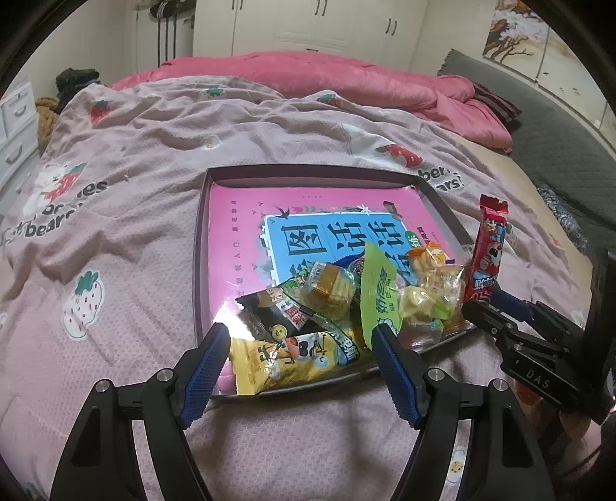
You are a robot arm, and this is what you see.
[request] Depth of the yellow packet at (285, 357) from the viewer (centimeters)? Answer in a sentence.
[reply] From the lens, the yellow packet at (285, 357) is about 12.6 cm away.
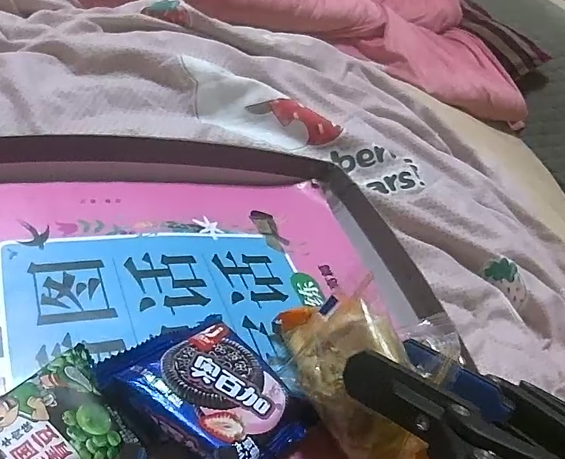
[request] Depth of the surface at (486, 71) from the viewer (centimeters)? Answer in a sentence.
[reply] From the lens, the surface at (486, 71) is about 128.8 cm away.
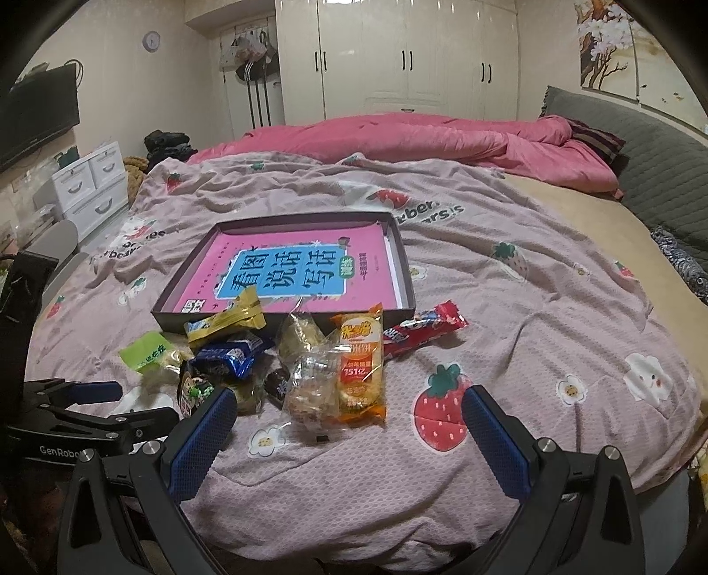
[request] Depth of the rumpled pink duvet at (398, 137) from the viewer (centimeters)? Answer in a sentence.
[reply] From the lens, the rumpled pink duvet at (398, 137) is about 71.1 cm away.
